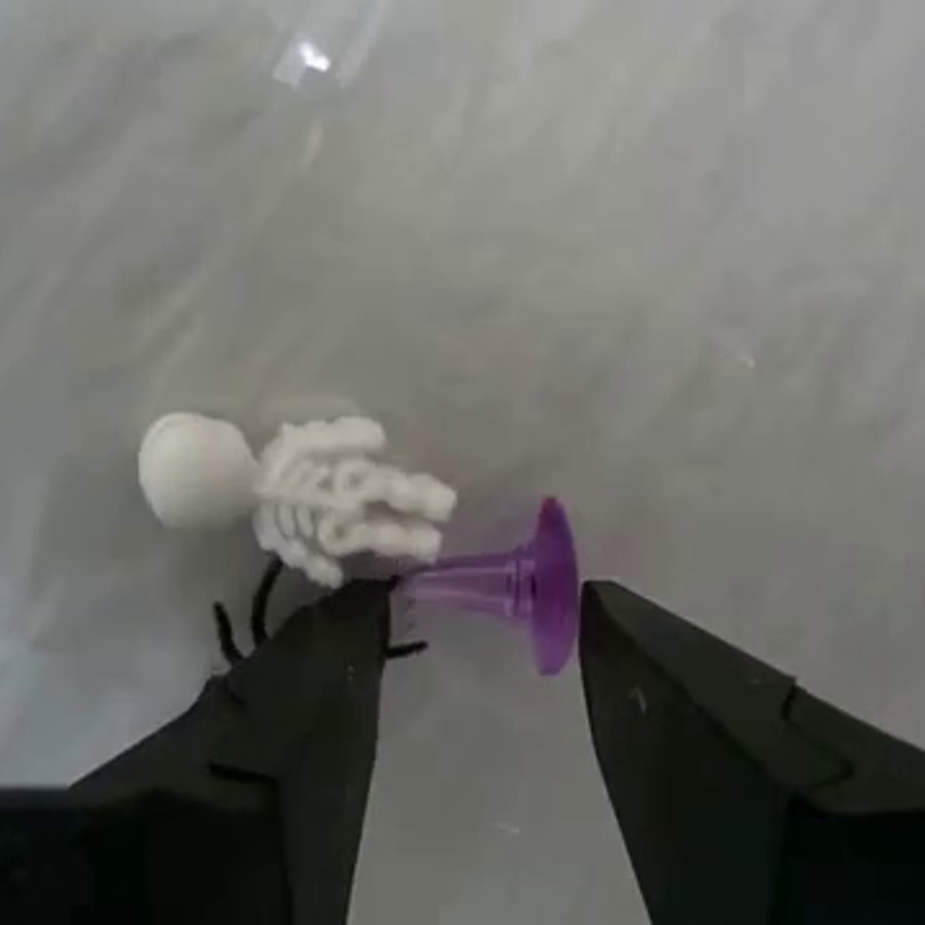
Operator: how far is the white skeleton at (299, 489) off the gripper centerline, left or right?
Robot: Left 2.1 centimetres.
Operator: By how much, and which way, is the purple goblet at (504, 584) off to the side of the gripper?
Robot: Right 0.3 centimetres.
